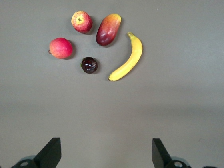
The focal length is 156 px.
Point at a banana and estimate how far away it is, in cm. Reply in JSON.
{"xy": [134, 58], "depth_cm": 55.1}
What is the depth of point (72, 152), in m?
0.660
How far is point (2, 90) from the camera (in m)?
0.642
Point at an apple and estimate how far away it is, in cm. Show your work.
Location: (81, 22)
Endpoints: (74, 14), (89, 29)
Size in pixels = √((89 − 74)² + (29 − 14)²) = 21 px
Physical size ≈ 7.1 cm
Depth = focal length × physical size ÷ size in pixels = 156 × 7.1 ÷ 21 = 52.7 cm
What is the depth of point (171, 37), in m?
0.566
